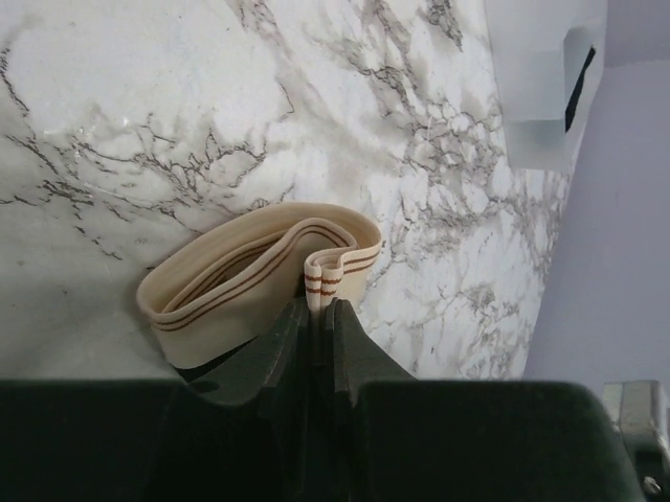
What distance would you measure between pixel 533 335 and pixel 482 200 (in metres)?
0.46

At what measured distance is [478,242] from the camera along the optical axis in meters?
0.43

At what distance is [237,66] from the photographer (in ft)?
0.54

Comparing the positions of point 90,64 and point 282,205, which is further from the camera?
point 282,205

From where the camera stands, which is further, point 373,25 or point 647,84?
point 647,84

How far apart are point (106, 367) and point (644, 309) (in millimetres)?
803

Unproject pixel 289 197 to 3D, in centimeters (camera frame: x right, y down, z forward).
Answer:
(-2.4, -2.9, 20.2)

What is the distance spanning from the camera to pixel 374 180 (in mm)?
258

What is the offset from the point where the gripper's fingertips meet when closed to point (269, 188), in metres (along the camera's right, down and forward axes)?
(-0.025, -0.050, 0.043)

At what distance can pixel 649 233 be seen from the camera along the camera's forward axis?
698 millimetres

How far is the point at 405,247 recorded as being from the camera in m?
0.30

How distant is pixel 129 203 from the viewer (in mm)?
143

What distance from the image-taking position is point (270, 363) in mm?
86

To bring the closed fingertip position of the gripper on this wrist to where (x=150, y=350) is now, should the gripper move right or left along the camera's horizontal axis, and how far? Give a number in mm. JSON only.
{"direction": "left", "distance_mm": 67}

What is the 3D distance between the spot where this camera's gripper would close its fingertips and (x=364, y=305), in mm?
131

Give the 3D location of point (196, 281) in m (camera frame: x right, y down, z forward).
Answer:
(-0.055, 0.010, 0.157)

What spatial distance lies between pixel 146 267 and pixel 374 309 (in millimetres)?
170

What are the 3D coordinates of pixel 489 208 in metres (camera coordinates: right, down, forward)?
(0.160, -0.050, 0.433)

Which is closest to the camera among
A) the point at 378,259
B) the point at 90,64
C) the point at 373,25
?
the point at 90,64

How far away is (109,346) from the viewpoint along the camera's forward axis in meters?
0.15

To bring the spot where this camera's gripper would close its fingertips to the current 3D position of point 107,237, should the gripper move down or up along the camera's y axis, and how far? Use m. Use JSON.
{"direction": "up", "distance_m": 0.025}

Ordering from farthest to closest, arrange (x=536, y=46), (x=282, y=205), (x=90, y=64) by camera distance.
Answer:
(x=536, y=46) → (x=282, y=205) → (x=90, y=64)

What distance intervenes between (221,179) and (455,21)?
0.23 m

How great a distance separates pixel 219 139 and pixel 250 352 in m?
0.10

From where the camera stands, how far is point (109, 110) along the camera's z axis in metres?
0.13

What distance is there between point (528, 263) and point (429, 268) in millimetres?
338

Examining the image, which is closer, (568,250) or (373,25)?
(373,25)
